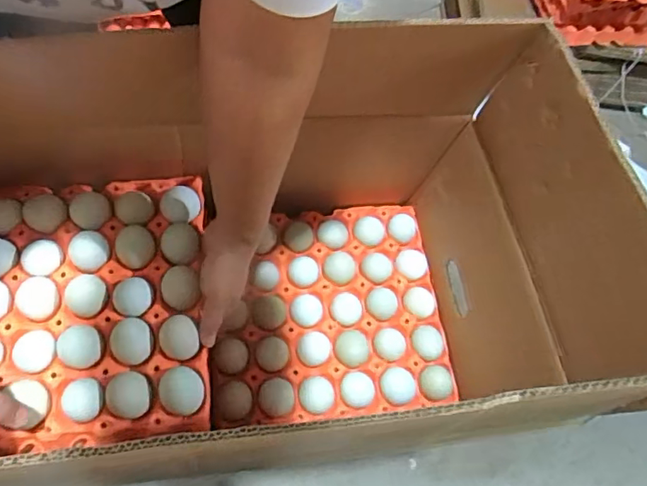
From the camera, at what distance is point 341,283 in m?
0.657

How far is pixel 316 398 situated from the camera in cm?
59.9

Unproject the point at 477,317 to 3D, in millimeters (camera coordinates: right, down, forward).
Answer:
(167, 78, 598)

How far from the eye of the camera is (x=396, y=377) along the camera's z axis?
0.626 metres

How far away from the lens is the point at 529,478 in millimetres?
1056

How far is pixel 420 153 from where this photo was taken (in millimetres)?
610

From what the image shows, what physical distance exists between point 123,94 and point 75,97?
0.142ft

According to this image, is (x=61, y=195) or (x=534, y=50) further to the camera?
(x=61, y=195)

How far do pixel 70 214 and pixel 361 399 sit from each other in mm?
384

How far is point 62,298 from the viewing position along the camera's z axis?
487mm

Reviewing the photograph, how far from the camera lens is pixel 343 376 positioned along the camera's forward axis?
614mm

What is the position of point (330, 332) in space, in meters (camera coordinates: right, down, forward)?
(0.006, 0.105, 0.629)

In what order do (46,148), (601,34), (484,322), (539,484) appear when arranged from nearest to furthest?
(46,148) → (484,322) → (539,484) → (601,34)

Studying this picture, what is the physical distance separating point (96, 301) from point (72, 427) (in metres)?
0.115

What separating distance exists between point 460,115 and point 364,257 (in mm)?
222

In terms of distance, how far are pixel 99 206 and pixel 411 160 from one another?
0.370 meters

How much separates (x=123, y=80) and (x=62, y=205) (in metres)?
0.173

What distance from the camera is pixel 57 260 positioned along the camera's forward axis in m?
0.496

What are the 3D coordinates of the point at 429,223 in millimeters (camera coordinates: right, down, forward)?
(134, -28, 677)

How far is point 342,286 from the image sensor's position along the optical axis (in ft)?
2.151

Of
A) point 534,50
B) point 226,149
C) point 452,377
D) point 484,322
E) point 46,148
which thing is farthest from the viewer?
point 452,377

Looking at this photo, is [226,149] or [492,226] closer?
[226,149]
